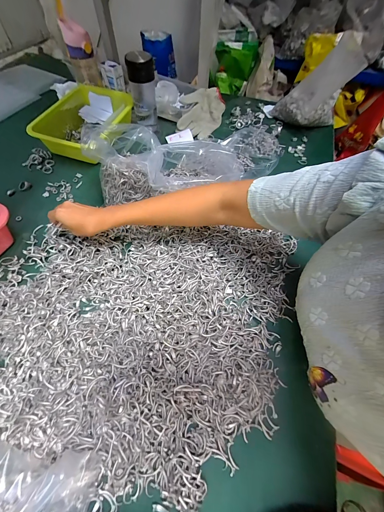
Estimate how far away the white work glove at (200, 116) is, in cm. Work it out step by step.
Endpoints: (200, 88), (200, 139)
True size ≈ 16.0 cm
Apparent size = 139 - 88 = 51 px
Focal length ≈ 220 px
Distance = focal length * true size / apparent size = 220 * 16.0 / 51 = 69.0 cm
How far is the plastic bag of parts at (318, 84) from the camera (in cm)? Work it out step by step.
Endpoints: (361, 35), (280, 120)
True size ≈ 33.9 cm
Apparent size = sqrt((361 - 280)^2 + (120 - 35)^2) = 117 px
Distance = focal length * true size / apparent size = 220 * 33.9 / 117 = 63.7 cm
